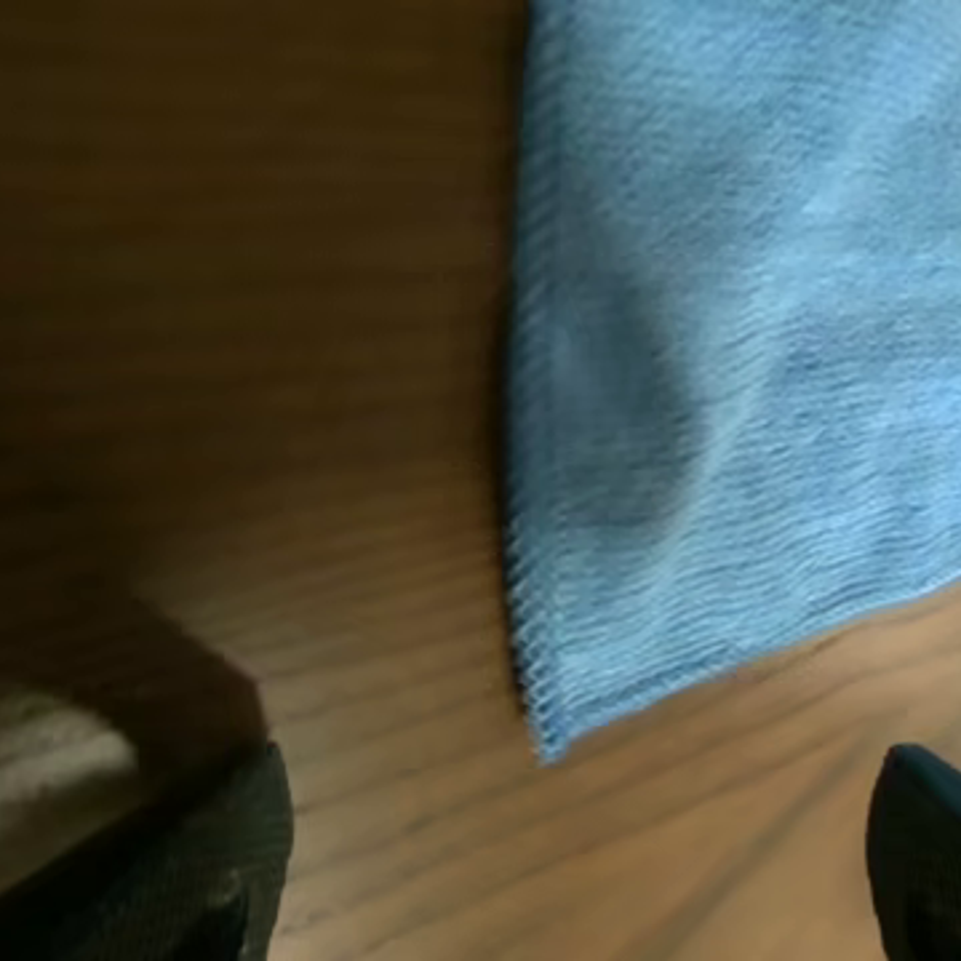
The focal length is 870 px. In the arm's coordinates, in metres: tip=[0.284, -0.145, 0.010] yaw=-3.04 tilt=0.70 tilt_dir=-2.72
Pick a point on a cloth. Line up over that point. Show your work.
Cloth: at (924, 228)
Going straight down, the gripper lands at: (448, 700)
Error right in the image ≈ 0.093 m
Error up in the image ≈ 0.062 m
Image right, in the arm's axes = (cos(yaw), sin(yaw)) = (cos(-3.04), sin(-3.04)) = (-0.995, -0.101)
Image up, in the arm's axes = (-sin(yaw), cos(yaw)) = (0.101, -0.995)
Move = error right * image right + error up * image up = 0.093 * (-0.995, -0.101) + 0.062 * (0.101, -0.995) = (-0.086, -0.071) m
Goal = tip + move = (0.284, -0.145) + (-0.086, -0.071) = (0.198, -0.216) m
Distance to move = sqrt((-0.086)^2 + (-0.071)^2) = 0.112 m
Lined up to begin with (within 0.02 m)? 0.112 >= 0.02, so no
